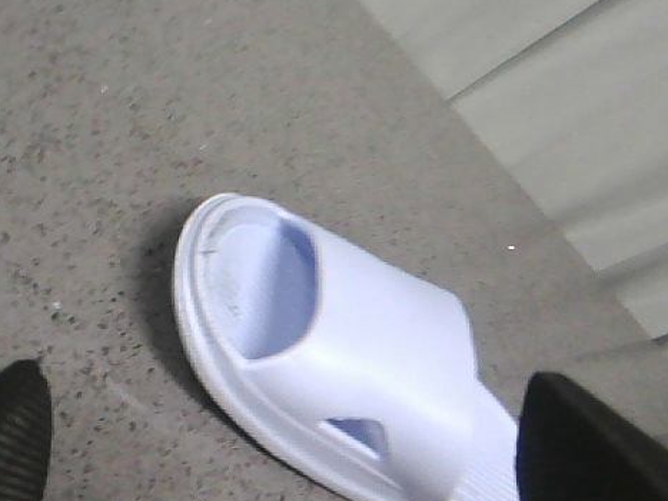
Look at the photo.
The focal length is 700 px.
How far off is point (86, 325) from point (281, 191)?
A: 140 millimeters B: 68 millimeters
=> A
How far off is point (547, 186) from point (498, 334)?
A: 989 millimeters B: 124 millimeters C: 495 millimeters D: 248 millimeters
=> D
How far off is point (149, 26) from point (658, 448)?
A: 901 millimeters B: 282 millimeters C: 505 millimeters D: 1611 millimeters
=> B
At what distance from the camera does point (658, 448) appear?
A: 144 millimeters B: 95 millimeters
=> B
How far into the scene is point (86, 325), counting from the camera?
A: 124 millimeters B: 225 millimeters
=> B
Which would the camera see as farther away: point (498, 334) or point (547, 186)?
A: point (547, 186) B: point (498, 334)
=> A
